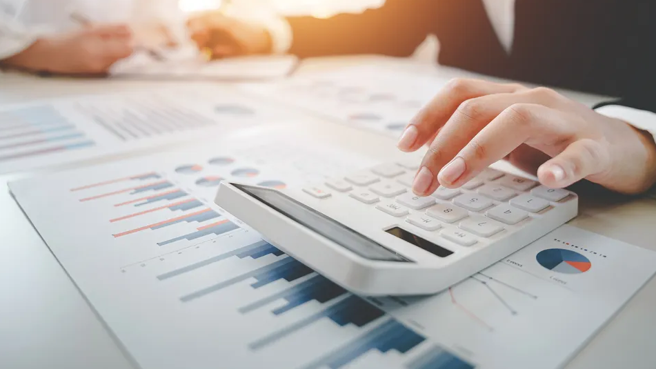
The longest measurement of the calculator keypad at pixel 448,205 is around 156 millimetres.
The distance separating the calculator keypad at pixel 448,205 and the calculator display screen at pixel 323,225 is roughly 83 millimetres.
